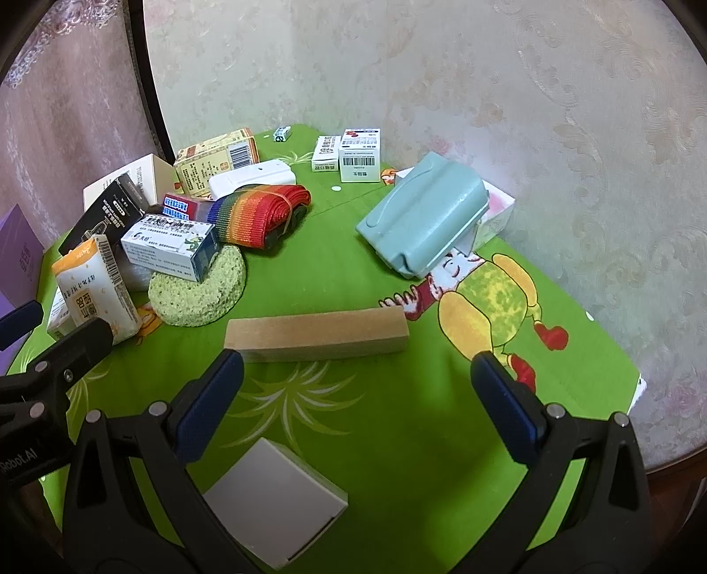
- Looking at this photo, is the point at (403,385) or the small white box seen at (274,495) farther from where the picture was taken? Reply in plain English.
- Of the pair the point at (403,385) and the small white box seen at (274,495), the one farther out is the point at (403,385).
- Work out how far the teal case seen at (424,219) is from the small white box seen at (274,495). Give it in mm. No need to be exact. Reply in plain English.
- The straight-line distance between the teal case seen at (424,219) and the small white box seen at (274,495) is 153 millimeters.
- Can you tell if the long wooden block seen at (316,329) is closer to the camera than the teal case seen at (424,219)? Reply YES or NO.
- YES
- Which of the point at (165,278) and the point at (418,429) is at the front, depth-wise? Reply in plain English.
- Of the two, the point at (165,278) and the point at (418,429), the one nearest the camera is the point at (418,429).
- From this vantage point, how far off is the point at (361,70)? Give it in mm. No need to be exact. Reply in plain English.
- The point at (361,70) has a depth from the camera of 247 millimeters.
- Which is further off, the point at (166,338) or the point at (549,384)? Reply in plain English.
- Between the point at (166,338) and the point at (549,384), the one lying at greater depth is the point at (166,338).
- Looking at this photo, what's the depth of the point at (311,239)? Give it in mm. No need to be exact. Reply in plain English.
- The z-distance from the camera to the point at (311,239) is 198 millimeters.
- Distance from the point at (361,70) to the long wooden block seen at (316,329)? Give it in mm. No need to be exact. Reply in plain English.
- From the long wooden block seen at (316,329) to the point at (361,70) it is 291 millimeters.
